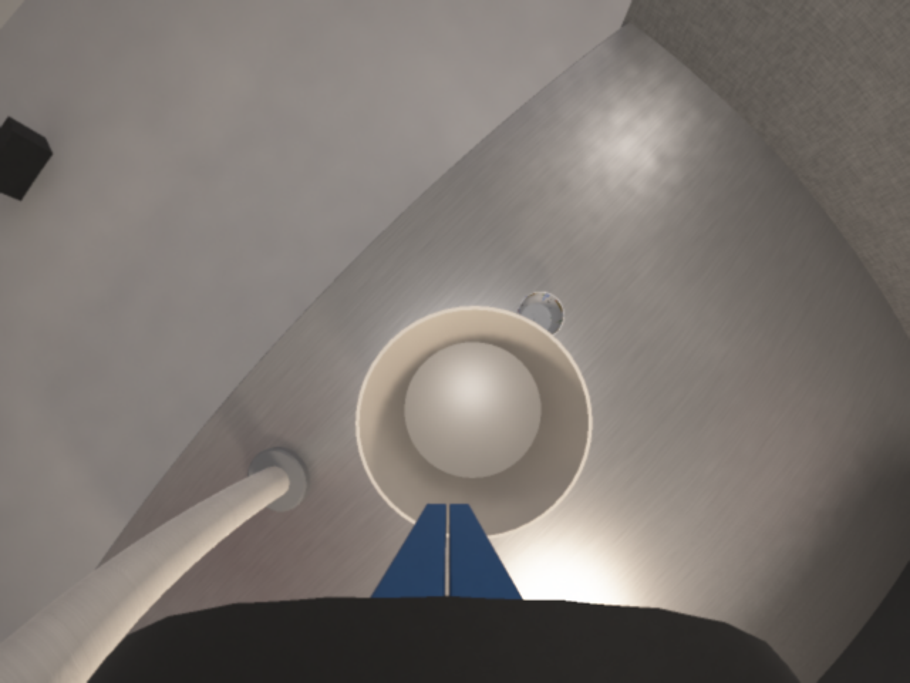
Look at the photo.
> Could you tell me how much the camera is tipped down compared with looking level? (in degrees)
about 86 deg
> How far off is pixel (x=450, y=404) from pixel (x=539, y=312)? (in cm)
about 16.9 cm
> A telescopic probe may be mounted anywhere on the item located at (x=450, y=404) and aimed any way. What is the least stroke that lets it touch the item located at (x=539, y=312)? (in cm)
about 1.8 cm
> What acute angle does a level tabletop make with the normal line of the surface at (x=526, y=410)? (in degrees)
about 90 deg
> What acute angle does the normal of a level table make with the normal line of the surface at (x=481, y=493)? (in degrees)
about 83 deg
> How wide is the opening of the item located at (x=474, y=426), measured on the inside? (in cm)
about 21.5 cm
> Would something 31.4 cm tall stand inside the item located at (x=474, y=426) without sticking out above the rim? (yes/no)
no
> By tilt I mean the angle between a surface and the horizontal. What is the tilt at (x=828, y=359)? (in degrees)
about 0 deg
